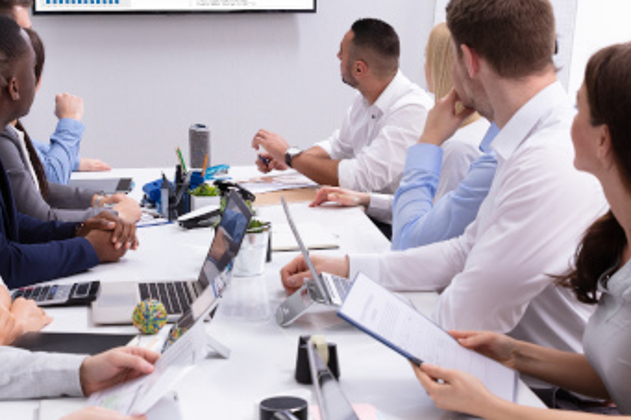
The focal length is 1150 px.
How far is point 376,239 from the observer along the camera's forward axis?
130 inches

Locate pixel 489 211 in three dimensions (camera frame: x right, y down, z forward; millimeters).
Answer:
(370, 4, 2460)

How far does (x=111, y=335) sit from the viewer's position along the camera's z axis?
2.19 meters

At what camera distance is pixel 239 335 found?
2.24 metres

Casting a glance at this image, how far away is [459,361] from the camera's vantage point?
6.06 ft

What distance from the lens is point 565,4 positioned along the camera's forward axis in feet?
18.9

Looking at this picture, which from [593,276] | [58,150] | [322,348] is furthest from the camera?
[58,150]

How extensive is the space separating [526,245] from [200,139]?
205 centimetres

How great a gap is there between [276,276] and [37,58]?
1.54 meters

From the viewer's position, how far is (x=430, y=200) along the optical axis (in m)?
3.27

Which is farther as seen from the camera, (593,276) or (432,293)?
(432,293)

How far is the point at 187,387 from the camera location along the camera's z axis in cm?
192

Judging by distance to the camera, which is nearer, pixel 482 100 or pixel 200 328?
pixel 200 328

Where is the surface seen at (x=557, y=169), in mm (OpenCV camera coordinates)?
(499, -83, 2383)

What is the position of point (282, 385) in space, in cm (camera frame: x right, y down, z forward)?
(-6, 29, 193)

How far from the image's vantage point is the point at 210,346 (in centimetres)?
210

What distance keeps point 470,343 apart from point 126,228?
1184mm

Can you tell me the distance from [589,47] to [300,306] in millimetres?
4353

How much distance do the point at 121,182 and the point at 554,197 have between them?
220 centimetres

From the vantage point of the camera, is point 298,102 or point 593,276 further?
point 298,102

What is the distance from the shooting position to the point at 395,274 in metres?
2.81

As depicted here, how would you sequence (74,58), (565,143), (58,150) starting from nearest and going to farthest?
1. (565,143)
2. (58,150)
3. (74,58)

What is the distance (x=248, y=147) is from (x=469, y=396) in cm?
464
